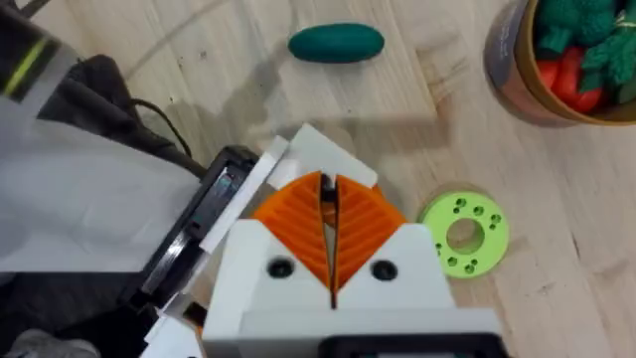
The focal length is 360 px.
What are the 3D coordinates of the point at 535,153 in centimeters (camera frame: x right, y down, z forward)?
(21.5, -2.1, 36.8)

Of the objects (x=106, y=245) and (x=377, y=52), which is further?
(x=377, y=52)

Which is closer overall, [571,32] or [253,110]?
[571,32]

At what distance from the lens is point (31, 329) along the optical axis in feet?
4.61

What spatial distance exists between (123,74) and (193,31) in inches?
3.32

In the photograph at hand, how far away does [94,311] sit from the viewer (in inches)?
55.99

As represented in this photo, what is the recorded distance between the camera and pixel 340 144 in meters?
0.37

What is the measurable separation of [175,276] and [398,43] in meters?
0.29

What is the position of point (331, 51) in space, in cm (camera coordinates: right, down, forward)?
(0.8, -11.4, 33.8)

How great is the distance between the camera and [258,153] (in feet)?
1.23

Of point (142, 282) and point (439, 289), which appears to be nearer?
point (439, 289)

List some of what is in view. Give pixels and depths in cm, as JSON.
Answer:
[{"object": "green vegetable", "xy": [336, 44], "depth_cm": 33.4}]

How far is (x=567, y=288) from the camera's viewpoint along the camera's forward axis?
0.38 meters

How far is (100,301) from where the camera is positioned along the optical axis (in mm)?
1416

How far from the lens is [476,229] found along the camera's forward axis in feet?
1.23

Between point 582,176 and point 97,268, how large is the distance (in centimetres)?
42.2

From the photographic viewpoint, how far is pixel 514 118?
0.36 metres

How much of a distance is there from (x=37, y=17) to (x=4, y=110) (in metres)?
0.36
